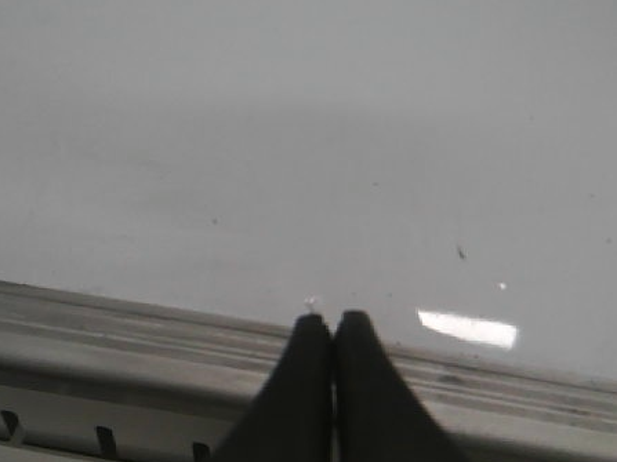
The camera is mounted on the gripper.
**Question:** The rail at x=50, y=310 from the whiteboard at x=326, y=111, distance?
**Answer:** ~8.6 centimetres

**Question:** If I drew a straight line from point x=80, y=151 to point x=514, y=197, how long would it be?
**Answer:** Best guess: 11.1 centimetres.

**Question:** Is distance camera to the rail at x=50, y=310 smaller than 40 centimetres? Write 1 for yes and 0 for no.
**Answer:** 1

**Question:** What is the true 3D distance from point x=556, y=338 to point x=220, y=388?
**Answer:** They're about 8.2 centimetres apart.

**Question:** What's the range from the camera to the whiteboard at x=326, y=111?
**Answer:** Looks like 17.1 centimetres.

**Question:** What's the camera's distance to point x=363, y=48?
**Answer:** That's 17.0 centimetres.

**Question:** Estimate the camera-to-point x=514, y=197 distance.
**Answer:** 16.6 centimetres.

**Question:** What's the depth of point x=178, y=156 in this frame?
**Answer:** Roughly 17.4 centimetres from the viewpoint.

